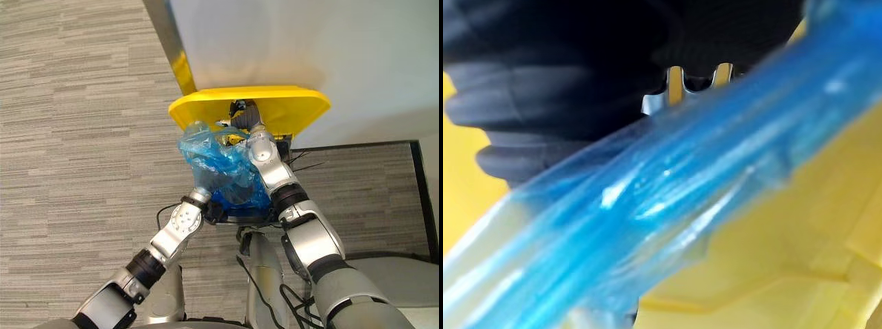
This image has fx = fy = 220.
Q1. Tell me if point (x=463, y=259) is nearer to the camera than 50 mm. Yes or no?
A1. no

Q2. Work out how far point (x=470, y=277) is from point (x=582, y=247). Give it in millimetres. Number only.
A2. 50

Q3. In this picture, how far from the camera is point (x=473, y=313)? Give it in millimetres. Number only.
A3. 82

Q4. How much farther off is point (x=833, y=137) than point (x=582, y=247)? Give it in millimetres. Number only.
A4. 44

